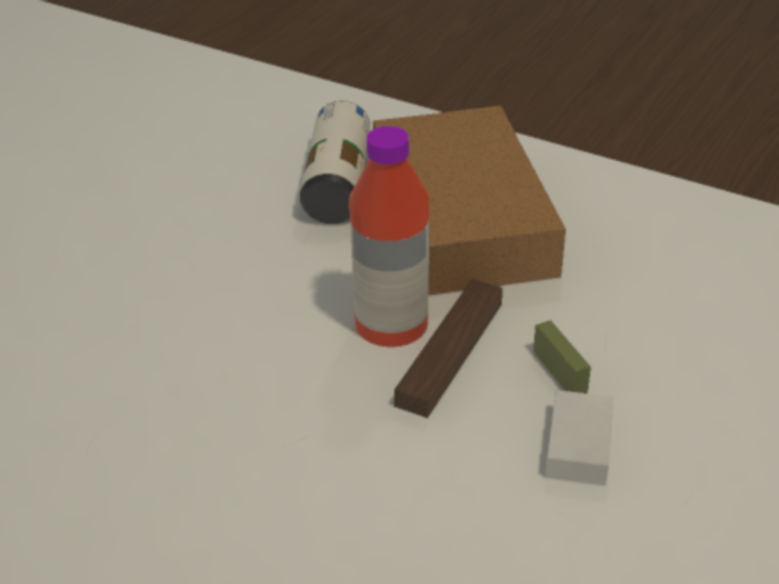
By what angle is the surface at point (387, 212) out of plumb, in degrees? 25 deg.
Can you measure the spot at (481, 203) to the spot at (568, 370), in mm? 184 millimeters.
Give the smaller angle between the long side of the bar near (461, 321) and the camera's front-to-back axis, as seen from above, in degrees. 27 deg.
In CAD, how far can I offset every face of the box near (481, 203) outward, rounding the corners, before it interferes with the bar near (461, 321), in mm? 7 millimeters.
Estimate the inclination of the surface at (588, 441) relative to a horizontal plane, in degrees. 0 deg.
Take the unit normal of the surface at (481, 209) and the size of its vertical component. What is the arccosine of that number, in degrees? 0 deg.
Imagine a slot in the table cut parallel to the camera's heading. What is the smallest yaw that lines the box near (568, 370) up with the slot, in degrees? 23 deg.
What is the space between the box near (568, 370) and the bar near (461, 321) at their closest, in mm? 43 millimeters.
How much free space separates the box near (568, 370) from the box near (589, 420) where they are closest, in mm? 13 millimeters.
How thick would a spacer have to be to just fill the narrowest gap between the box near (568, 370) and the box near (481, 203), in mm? 80 millimeters.
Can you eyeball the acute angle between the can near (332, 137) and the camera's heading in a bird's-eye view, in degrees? 5 deg.
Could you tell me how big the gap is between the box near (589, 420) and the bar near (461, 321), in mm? 79 millimeters.
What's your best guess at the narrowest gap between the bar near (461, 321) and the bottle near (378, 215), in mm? 15 millimeters.
